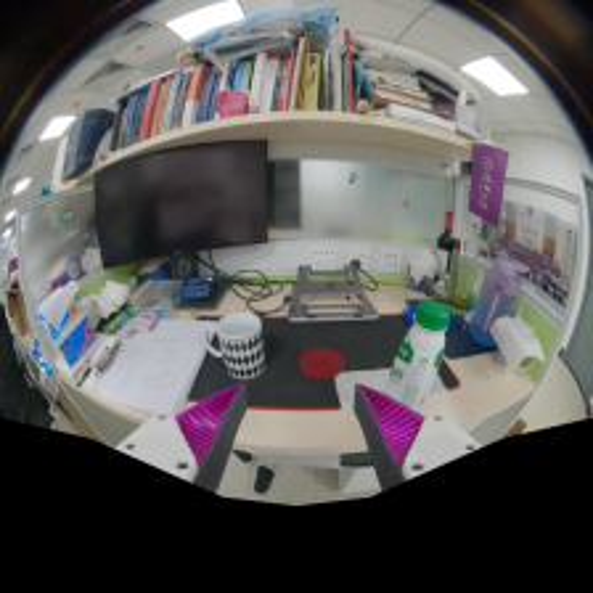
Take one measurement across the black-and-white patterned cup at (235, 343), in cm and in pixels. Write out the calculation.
Real size ≈ 11.6 cm
Edge pixels: (235, 313), (235, 377)
Apparent size = 377 - 313 = 64 px
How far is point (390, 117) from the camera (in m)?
0.369
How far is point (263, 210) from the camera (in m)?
0.645
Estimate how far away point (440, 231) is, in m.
0.725
